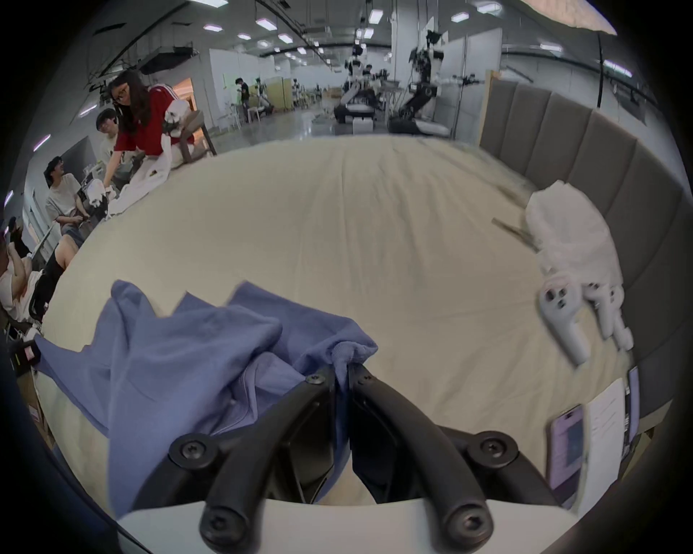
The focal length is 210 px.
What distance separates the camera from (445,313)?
204 mm

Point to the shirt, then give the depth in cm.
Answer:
(180, 356), 15.4 cm

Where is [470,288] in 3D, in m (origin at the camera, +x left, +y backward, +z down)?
(-0.152, -0.222, 0.013)

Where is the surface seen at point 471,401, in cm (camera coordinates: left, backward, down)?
(-11.6, -14.5, 11.5)

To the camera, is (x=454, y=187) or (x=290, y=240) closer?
(x=290, y=240)

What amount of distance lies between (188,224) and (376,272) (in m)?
0.372

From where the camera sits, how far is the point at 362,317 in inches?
8.03

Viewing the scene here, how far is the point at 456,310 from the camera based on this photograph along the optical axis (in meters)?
0.205

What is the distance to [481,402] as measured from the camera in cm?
14.2

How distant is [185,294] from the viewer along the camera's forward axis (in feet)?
0.722

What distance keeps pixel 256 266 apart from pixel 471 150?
0.829 meters

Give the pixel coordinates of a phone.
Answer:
[567,453]

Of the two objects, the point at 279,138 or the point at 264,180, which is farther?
the point at 279,138

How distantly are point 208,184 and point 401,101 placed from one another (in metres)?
4.807

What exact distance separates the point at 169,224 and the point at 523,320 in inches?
25.57

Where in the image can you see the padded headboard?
(600, 157)

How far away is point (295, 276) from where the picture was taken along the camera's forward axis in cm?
23.7

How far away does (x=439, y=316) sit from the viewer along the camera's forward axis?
202 millimetres

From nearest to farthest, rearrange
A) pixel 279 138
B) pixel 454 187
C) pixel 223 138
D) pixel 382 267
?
pixel 382 267, pixel 454 187, pixel 279 138, pixel 223 138

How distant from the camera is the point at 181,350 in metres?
0.161
